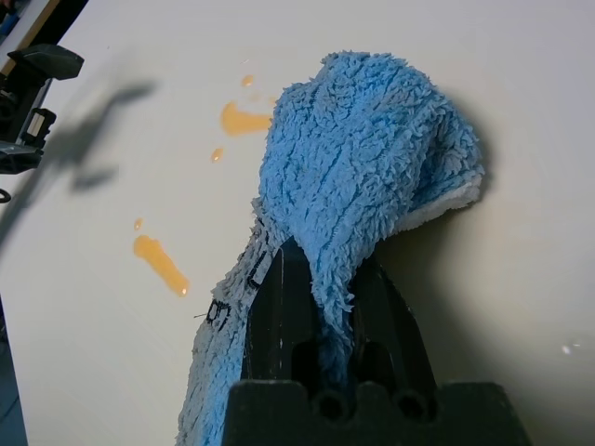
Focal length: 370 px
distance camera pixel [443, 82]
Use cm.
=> 13.6 centimetres
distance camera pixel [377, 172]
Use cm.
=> 9.6 centimetres
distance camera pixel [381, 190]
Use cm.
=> 9.5 centimetres
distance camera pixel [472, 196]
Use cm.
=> 10.9 centimetres
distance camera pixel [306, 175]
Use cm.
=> 10.8 centimetres
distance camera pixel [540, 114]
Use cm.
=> 11.0 centimetres
